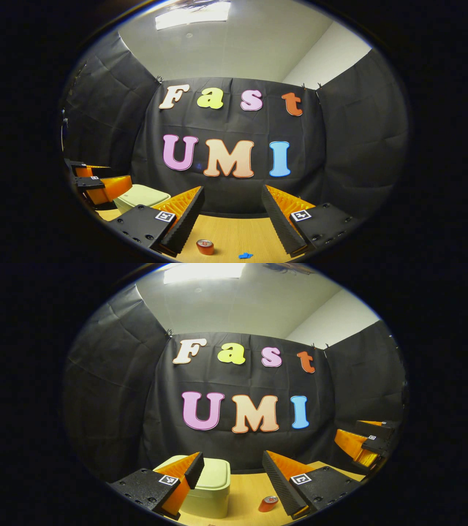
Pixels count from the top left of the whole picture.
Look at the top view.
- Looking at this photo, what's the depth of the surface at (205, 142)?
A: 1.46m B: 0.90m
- B
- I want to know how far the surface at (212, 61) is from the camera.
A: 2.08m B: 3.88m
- A
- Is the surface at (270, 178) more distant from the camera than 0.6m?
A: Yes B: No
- A
